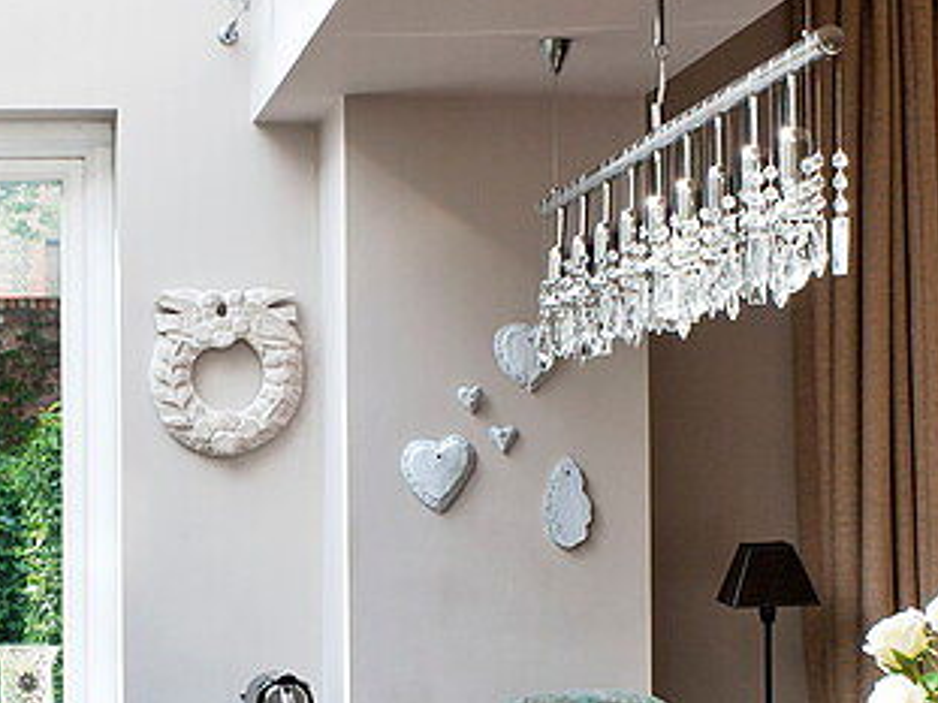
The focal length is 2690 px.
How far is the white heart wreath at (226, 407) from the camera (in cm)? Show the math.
Opposite edges: (229, 289), (229, 463)
Physical size ≈ 30.7 cm
Size in the image = 463 - 289 = 174 px
Depth = focal length · physical size / size in the image = 2690 · 30.7 / 174 = 474.6 cm
